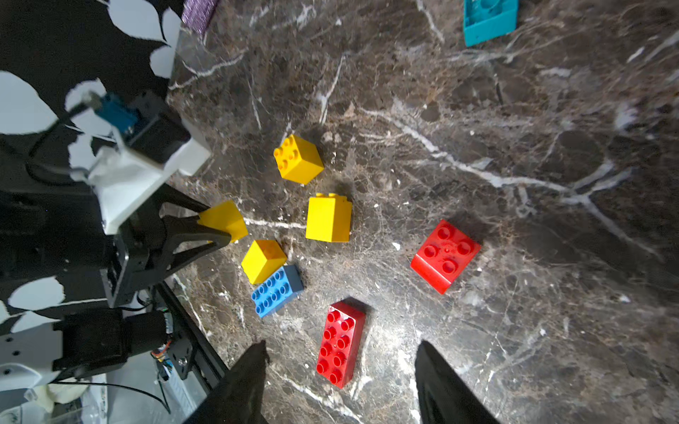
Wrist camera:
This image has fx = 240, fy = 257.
### Checking: how far is pixel column 237, row 20 from my camera right now?
A: 31.9 inches B: 15.3 inches C: 66.5 inches D: 7.3 inches
B: 15.3 inches

### Checking: how far is pixel column 272, row 40 from my camera right now?
A: 6.0 inches B: 13.2 inches C: 2.8 inches D: 28.7 inches
B: 13.2 inches

### Checking: how far is pixel column 472, row 384 from my camera right now?
A: 2.5 inches B: 11.7 inches C: 4.2 inches D: 7.0 inches
D: 7.0 inches

### Checking: how far is pixel column 104, row 201 from my camera right now?
A: 4.4 inches B: 9.8 inches C: 6.6 inches
C: 6.6 inches

### Checking: how far is pixel column 582, row 408 from my camera right now?
A: 1.5 inches B: 3.0 inches C: 11.0 inches D: 5.7 inches
D: 5.7 inches

